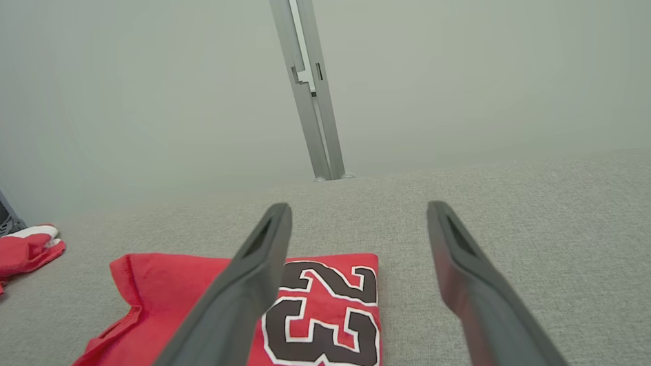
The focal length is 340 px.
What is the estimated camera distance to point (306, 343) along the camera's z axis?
0.211 metres

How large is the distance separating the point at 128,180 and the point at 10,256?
1.767 feet

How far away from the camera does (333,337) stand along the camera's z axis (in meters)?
0.214

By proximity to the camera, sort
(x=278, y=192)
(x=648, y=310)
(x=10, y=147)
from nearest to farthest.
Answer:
(x=648, y=310)
(x=278, y=192)
(x=10, y=147)

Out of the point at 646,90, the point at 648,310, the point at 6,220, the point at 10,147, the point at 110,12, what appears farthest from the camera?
the point at 6,220

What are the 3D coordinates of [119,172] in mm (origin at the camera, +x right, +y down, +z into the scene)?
(-553, -28, 944)

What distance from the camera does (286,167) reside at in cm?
85.0

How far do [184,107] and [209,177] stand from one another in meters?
0.185

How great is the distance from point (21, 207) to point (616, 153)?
147.1 centimetres

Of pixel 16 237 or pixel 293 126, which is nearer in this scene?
pixel 16 237

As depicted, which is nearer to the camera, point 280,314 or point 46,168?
point 280,314

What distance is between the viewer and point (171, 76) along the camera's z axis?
31.37 inches

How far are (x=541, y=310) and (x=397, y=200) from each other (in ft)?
0.660

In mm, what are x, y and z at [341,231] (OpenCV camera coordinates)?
(17, 52, 364)

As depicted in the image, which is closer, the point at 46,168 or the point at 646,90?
the point at 646,90

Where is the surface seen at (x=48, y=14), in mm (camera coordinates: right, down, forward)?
(-623, -379, 779)

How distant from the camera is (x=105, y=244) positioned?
0.463 m

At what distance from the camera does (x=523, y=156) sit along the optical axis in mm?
732

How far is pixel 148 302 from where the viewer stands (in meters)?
0.271

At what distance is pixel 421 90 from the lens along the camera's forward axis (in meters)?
0.711

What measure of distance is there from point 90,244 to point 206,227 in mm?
175

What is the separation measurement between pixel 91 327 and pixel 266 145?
567 millimetres

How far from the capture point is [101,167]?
94.6 cm
